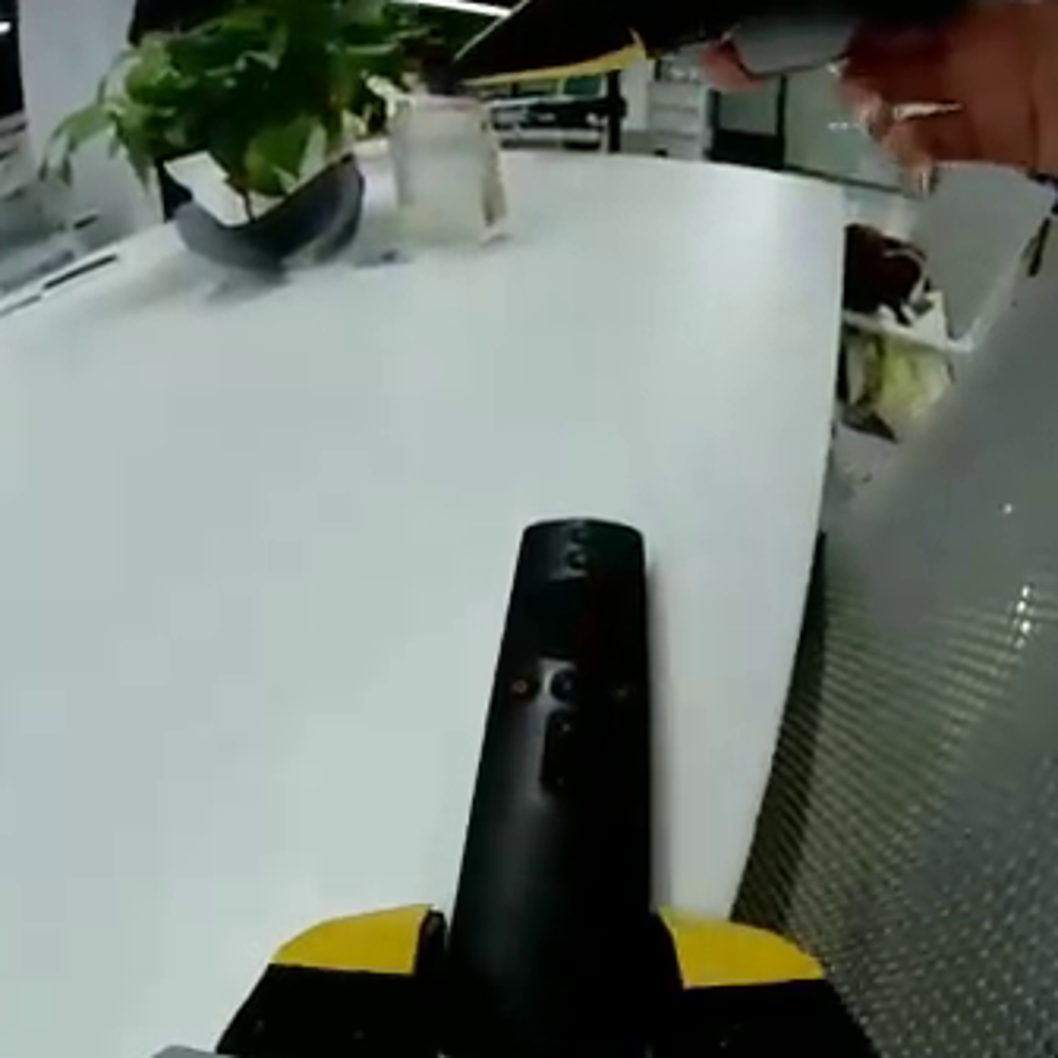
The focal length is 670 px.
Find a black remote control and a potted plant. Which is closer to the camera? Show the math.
Black remote control: pixel (543, 968), depth ~ 9.8 cm
Potted plant: pixel (250, 108), depth ~ 43.4 cm
Comparison: 9.8 < 43.4
Answer: black remote control
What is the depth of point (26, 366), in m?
0.41
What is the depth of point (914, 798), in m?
0.13
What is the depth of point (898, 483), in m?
0.19
